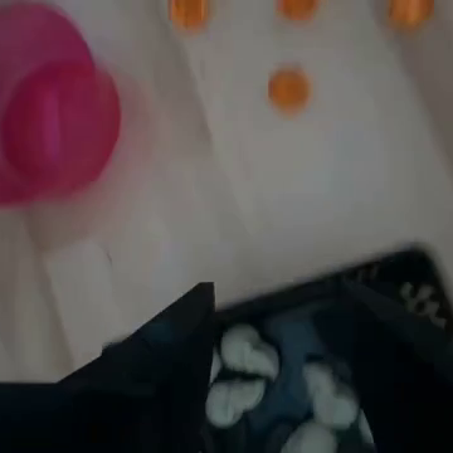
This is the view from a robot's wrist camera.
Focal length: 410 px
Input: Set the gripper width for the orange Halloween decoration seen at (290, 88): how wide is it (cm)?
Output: That'd be about 2.3 cm.
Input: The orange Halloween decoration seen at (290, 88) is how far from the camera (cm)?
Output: I'd estimate 23.3 cm.
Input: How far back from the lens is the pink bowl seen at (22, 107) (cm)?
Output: Roughly 27.3 cm from the viewpoint.
